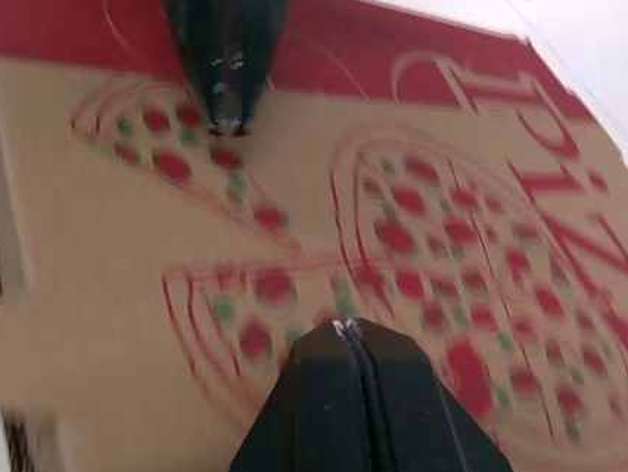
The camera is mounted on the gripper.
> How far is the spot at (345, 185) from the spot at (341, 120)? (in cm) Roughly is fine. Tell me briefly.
They're about 2 cm apart.
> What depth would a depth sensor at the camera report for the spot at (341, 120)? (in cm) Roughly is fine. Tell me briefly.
Somewhere near 16 cm.
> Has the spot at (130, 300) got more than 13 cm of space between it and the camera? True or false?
False
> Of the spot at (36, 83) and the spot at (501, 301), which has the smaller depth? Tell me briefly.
The closer one is the spot at (36, 83).
